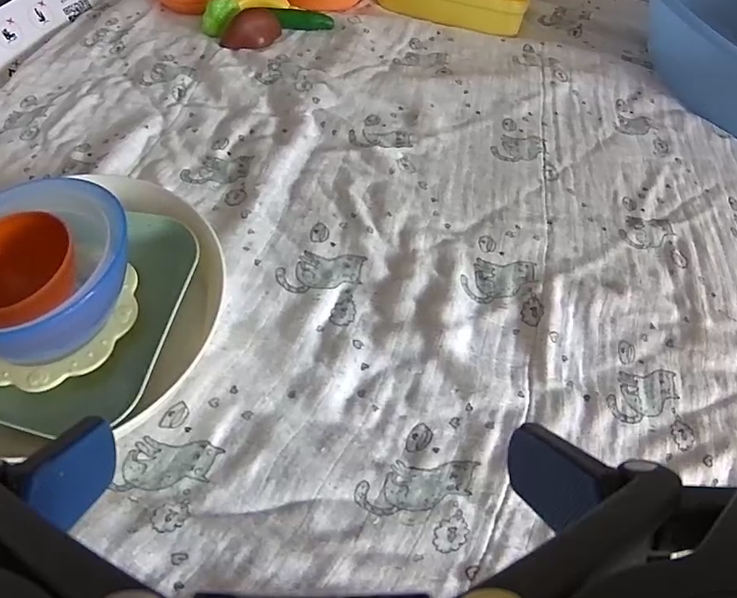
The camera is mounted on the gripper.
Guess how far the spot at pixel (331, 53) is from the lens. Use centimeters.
47.8

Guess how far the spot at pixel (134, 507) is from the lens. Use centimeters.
22.8

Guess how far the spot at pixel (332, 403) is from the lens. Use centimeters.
27.5

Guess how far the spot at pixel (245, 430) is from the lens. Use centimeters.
25.8

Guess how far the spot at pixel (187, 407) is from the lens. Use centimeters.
26.2

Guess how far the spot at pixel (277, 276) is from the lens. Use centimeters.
31.7

